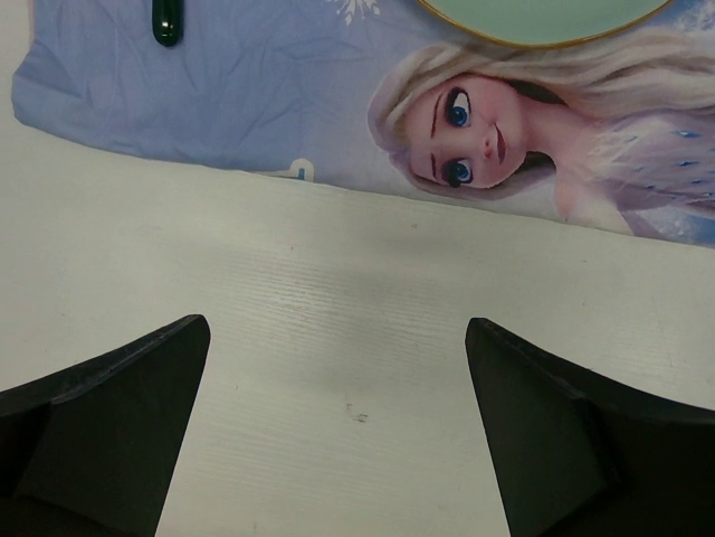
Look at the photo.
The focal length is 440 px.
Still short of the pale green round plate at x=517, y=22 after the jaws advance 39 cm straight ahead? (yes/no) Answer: No.
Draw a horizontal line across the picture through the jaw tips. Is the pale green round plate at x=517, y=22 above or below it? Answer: Above.
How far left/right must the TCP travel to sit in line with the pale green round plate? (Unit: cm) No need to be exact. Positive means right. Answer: 9
